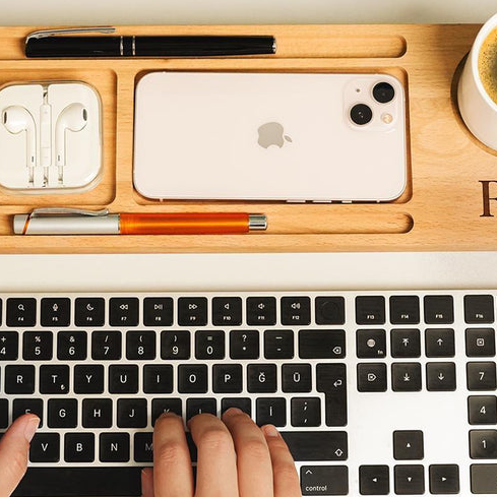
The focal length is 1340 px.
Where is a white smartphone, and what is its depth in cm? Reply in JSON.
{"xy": [269, 136], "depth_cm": 72.8}
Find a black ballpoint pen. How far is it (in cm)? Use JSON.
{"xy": [140, 45], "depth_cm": 73.0}
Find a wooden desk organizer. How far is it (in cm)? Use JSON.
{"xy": [405, 223], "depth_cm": 71.6}
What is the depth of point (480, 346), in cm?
75.0
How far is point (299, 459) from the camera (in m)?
0.743
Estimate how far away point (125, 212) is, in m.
0.713
